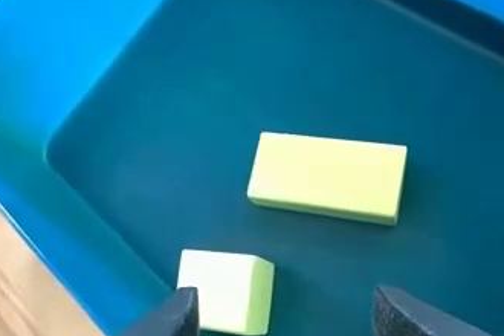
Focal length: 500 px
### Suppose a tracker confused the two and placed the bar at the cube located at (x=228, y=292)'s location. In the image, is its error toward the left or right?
left

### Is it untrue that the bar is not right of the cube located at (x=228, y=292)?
yes

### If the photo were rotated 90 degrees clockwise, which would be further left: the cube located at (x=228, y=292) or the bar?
the cube

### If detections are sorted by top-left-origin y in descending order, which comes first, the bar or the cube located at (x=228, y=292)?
the cube

